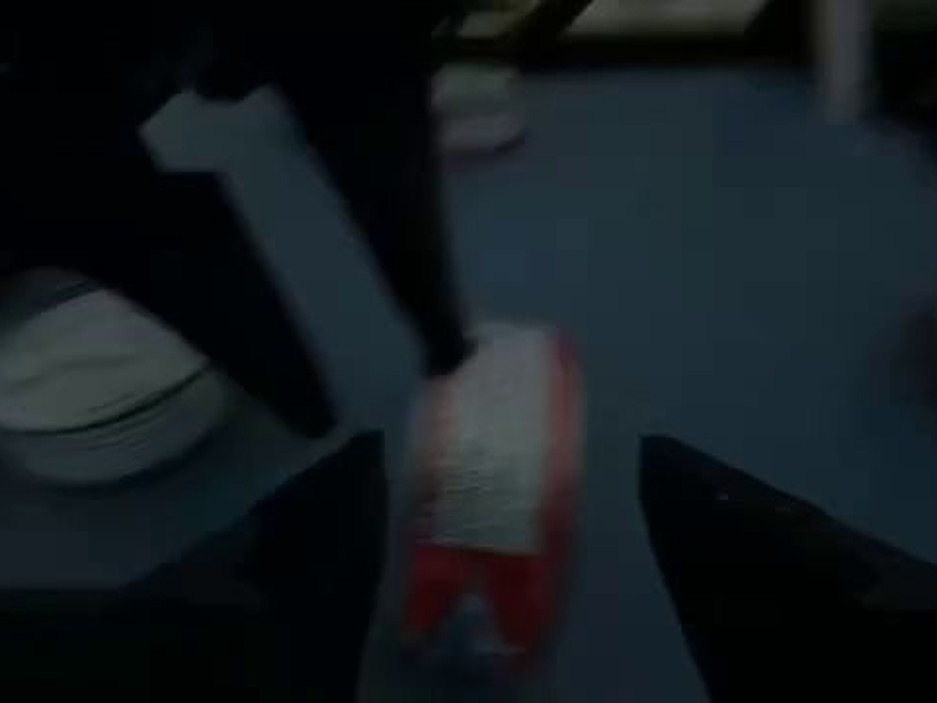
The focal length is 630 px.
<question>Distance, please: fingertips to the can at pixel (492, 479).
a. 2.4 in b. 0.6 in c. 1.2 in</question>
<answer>b.</answer>
